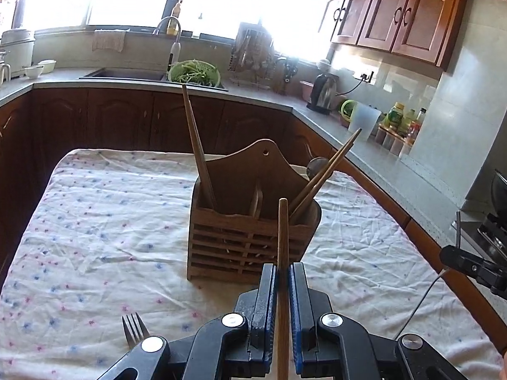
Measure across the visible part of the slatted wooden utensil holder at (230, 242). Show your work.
Actual size ~ 18.0 cm
Edges: (243, 282), (251, 144)
Size in pixels = sqrt((251 - 243)**2 + (282 - 144)**2) = 138 px
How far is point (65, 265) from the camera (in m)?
0.258
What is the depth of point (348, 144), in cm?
31.3
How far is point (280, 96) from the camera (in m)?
1.544
